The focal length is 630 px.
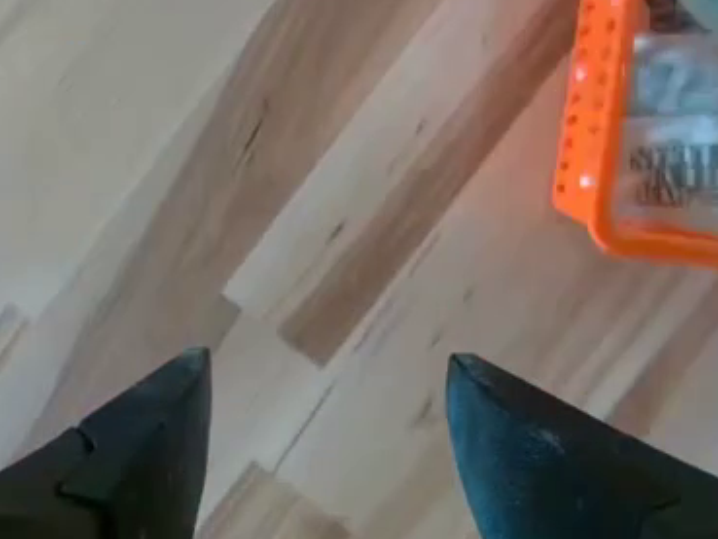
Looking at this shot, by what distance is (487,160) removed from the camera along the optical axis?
8.67 inches

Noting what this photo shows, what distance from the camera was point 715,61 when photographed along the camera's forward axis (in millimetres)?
182

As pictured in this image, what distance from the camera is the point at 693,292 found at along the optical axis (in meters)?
0.23

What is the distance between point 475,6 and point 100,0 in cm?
12.6

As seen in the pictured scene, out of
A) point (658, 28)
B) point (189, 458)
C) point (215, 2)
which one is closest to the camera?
point (189, 458)

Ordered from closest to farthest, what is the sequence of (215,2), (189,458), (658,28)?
(189,458), (658,28), (215,2)

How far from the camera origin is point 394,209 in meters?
0.22

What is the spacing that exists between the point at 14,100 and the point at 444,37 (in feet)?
0.48

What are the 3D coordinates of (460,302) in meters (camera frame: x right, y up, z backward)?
(0.034, -0.011, -0.222)

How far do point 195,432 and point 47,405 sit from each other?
146 mm

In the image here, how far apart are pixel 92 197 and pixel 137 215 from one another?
0.02 m

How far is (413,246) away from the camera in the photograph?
21.9 centimetres

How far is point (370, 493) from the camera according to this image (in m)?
0.22

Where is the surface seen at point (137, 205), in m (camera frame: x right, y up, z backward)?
(-0.076, 0.022, -0.208)

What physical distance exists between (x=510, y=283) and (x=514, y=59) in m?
0.07

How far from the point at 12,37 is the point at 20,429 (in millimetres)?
135

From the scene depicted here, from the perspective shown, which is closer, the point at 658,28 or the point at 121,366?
the point at 658,28

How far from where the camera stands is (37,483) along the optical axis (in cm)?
5.9

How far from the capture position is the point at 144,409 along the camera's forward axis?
79 millimetres

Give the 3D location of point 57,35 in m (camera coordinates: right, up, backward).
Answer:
(-0.101, 0.079, -0.201)

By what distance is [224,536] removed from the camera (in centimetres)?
21.8

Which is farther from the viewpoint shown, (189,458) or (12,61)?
(12,61)
